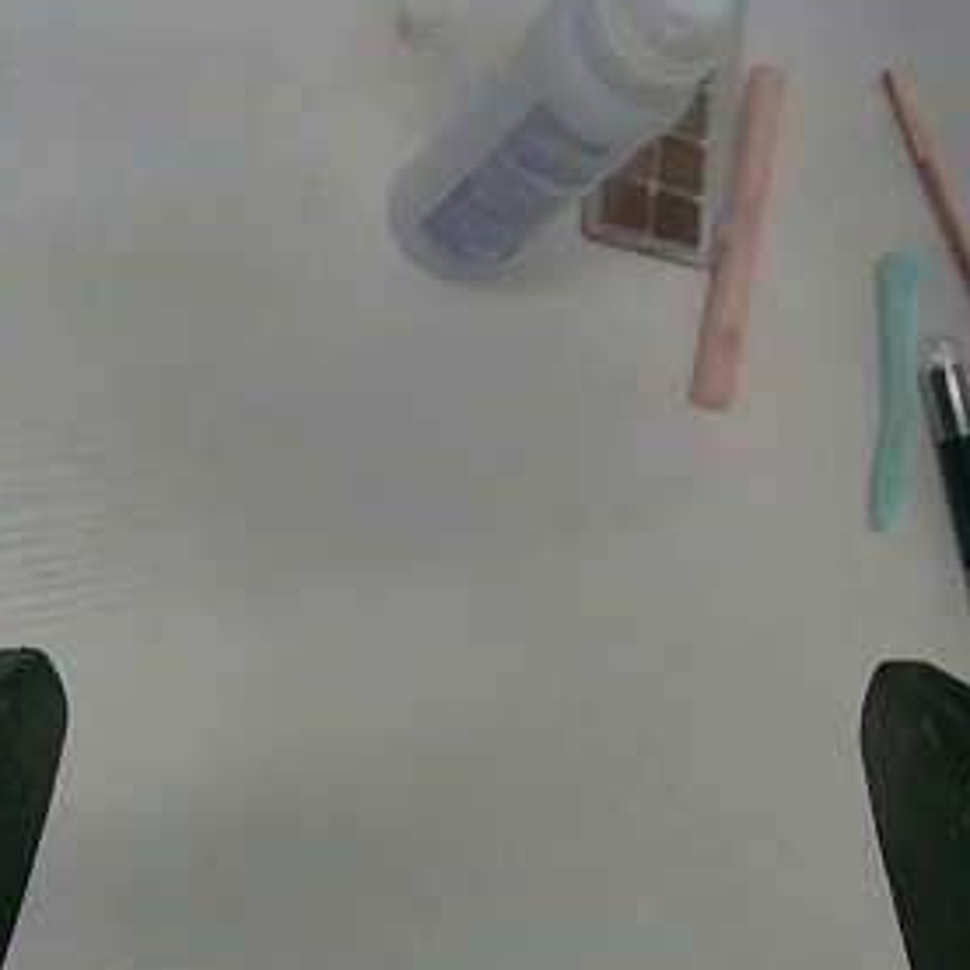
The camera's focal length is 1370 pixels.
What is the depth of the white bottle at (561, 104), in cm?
34.0
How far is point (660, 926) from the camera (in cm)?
43.5
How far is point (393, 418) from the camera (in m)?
0.424
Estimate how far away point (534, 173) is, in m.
0.361
